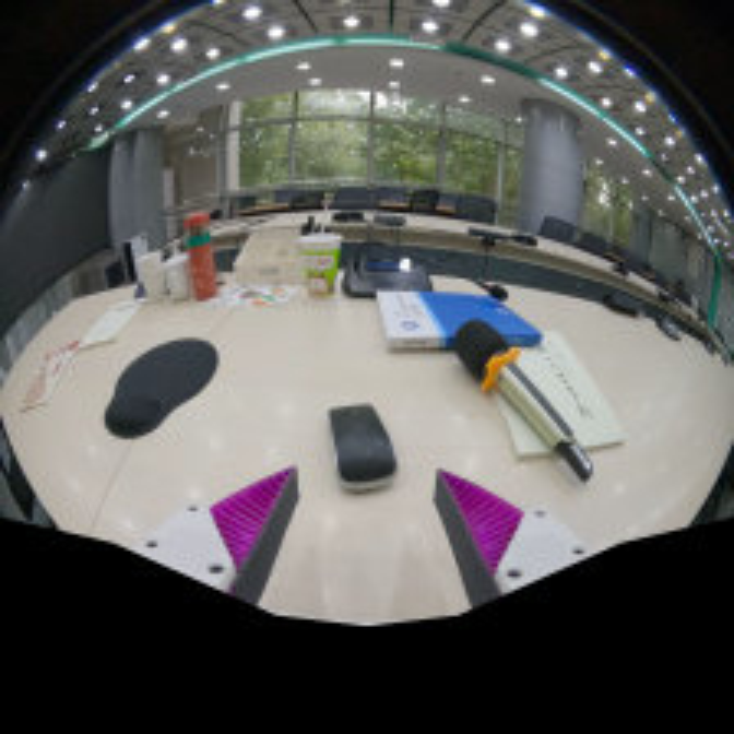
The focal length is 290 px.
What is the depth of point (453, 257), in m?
2.224
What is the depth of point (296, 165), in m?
4.140
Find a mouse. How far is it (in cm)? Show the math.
Pixel: (365, 457)
Edge pixels: (337, 451), (392, 443)
Apparent span = √((392 − 337)² + (451 − 443)²) = 56 px
Actual span ≈ 5.4 cm
Depth = focal length × actual span ÷ apparent span = 290 × 5.4 ÷ 56 = 28.0 cm
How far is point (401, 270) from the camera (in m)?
0.651
